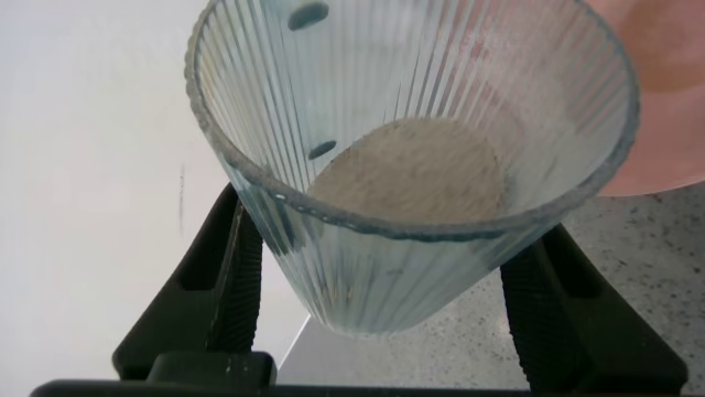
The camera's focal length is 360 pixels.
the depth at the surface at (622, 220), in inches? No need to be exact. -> 8 in
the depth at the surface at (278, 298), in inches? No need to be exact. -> 24 in
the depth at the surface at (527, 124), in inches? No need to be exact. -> 4 in
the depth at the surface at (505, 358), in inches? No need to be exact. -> 11 in
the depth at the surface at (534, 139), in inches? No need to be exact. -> 4 in
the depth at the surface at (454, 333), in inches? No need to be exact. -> 13 in
